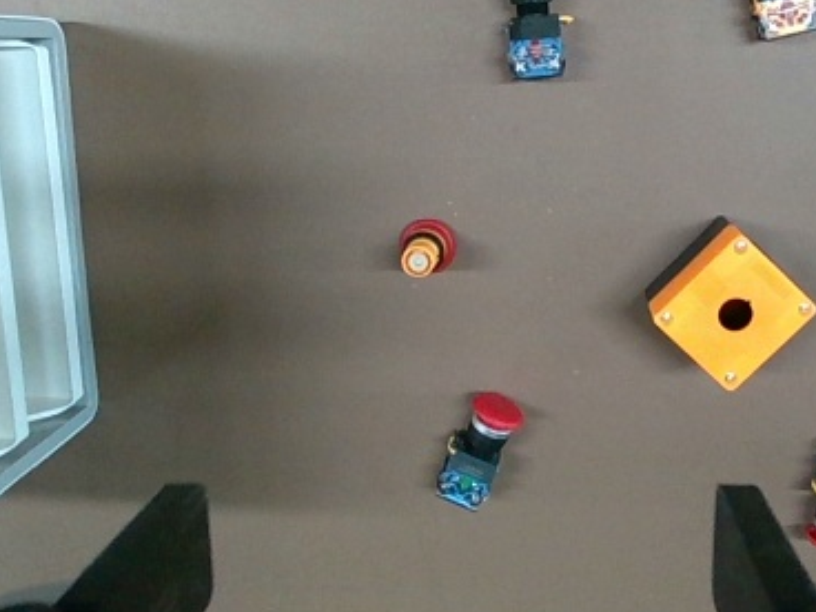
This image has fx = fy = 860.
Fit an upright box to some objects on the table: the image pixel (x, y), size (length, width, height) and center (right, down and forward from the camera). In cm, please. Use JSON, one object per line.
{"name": "toy figure", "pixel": [468, 473], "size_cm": [7.8, 3.7, 2.9], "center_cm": [5.1, 9.9, 62.3]}

